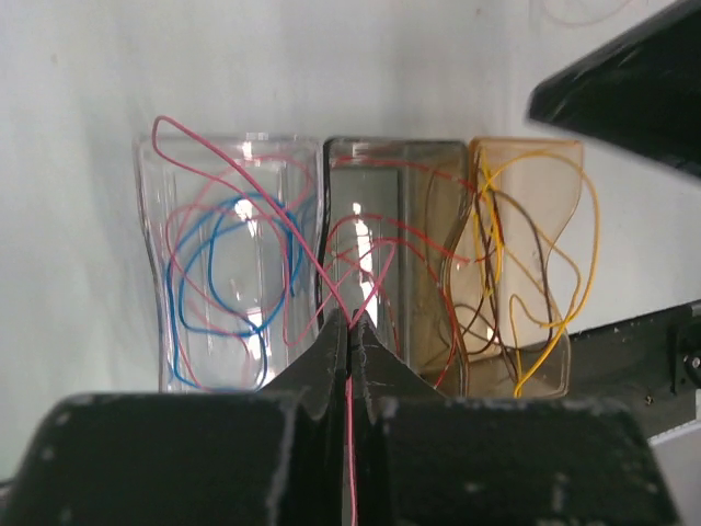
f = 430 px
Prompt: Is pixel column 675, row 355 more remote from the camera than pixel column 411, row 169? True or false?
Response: True

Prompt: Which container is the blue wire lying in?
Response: The clear one on the left

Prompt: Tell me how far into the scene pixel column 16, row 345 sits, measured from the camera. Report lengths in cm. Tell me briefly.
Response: Its depth is about 22.3 cm.

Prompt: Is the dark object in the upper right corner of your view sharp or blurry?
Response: Blurry

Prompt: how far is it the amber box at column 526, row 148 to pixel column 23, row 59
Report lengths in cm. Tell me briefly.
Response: 27.4 cm

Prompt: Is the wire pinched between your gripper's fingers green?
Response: No, the wire between my fingers is pinkish red.

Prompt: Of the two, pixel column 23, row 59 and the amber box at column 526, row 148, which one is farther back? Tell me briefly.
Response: It would be the amber box at column 526, row 148.

